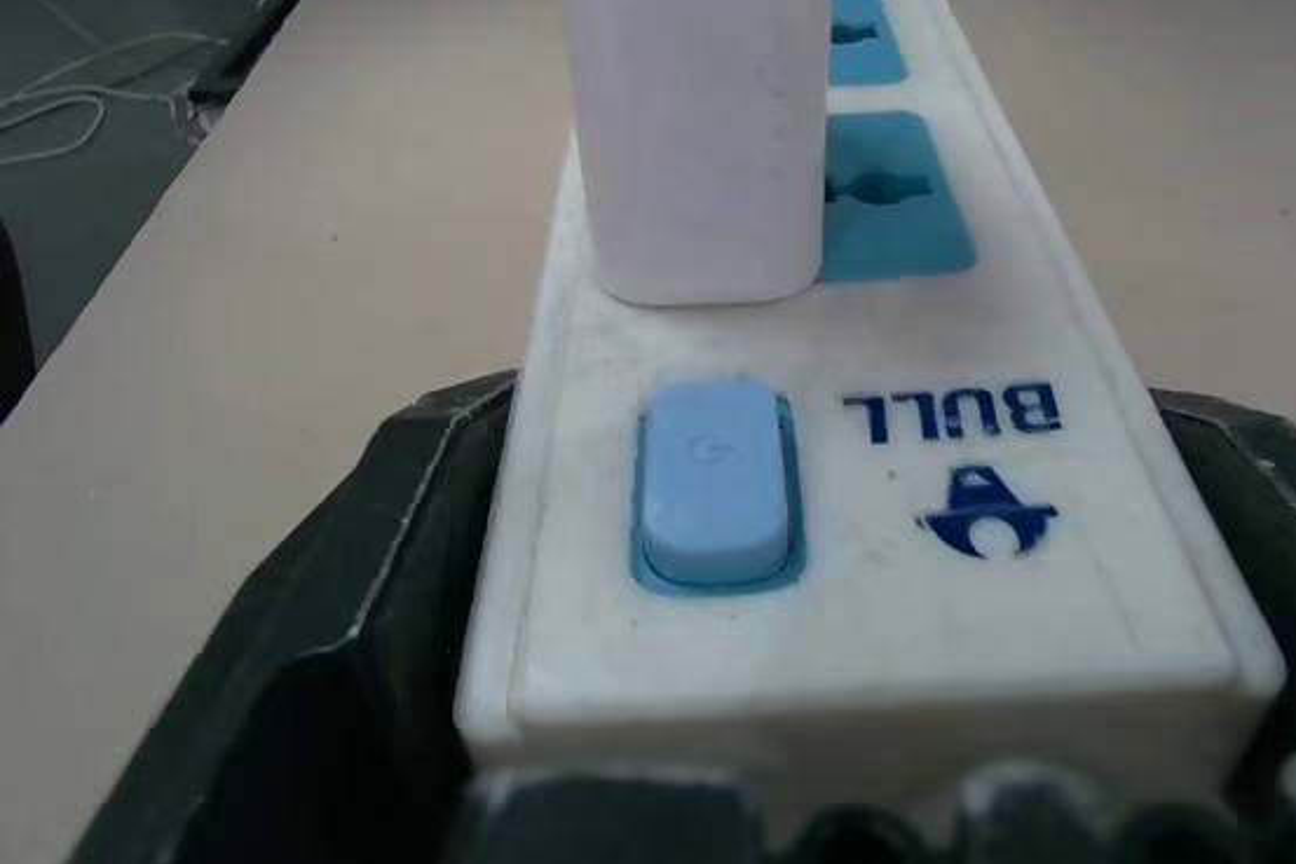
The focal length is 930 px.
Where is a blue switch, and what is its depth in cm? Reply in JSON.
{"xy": [715, 483], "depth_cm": 6.8}
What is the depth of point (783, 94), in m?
0.073
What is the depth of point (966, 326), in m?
0.083
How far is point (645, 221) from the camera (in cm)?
7.9
